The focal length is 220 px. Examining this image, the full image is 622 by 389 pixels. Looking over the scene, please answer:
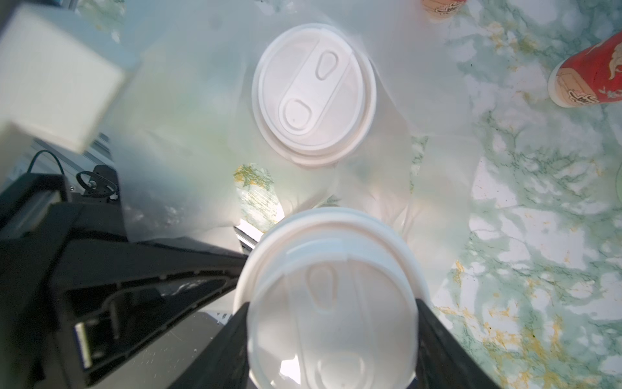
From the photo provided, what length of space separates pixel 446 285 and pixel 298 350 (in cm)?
33.6

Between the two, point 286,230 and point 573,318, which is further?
point 573,318

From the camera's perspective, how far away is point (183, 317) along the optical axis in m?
0.119

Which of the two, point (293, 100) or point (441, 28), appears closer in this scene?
point (293, 100)

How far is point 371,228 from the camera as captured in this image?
0.304 ft

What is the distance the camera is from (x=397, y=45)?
299 millimetres

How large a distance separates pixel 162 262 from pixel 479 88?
0.386m

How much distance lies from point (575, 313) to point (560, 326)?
2.7 cm

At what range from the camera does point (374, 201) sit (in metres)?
0.328

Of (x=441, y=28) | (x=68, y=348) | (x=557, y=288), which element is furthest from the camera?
(x=557, y=288)

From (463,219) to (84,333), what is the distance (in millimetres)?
386

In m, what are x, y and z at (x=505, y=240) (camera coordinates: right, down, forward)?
(0.271, 0.070, 0.323)

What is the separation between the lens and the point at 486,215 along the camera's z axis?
0.320 metres

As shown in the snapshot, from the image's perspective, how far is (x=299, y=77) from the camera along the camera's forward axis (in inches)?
4.94

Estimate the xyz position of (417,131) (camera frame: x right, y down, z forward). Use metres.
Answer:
(0.134, -0.079, 0.312)

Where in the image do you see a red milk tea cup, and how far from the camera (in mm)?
(331, 289), 82 mm

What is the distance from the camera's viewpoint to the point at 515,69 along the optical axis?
0.960ft

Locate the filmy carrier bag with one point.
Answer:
(188,135)

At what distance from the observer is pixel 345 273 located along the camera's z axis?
0.082 meters
